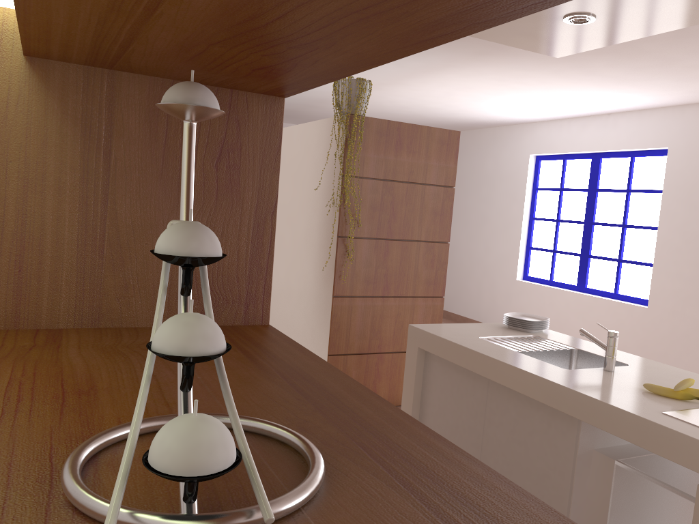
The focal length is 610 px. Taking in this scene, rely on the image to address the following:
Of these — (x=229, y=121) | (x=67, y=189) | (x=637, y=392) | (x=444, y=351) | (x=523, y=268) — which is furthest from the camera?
(x=523, y=268)

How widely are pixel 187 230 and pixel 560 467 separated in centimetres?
237

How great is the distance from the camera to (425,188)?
13.9 feet

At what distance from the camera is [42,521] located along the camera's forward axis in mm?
267

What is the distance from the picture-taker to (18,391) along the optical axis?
16.7 inches

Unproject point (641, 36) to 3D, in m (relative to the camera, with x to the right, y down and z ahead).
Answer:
(1.44, -1.12, 2.99)

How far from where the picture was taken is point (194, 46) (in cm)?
48

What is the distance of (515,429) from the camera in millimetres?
2590

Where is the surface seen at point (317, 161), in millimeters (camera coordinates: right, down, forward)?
(-227, -720, 4330)

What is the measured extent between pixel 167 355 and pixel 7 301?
0.39 meters

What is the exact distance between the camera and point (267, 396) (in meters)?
0.46

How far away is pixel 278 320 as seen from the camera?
4940mm

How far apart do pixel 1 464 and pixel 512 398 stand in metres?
2.51

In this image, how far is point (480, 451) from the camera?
2.79 m

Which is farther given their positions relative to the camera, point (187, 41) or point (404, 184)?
point (404, 184)

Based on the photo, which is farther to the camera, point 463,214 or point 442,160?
point 463,214

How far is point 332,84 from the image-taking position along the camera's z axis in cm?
554

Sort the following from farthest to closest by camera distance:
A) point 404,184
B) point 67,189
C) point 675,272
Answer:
point 675,272, point 404,184, point 67,189

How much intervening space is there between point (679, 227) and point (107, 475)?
226 inches

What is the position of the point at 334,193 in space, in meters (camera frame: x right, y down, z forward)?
(-0.10, -0.46, 4.05)

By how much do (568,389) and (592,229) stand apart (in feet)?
14.1

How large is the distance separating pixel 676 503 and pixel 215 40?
2.21 m

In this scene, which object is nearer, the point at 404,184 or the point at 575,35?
the point at 575,35
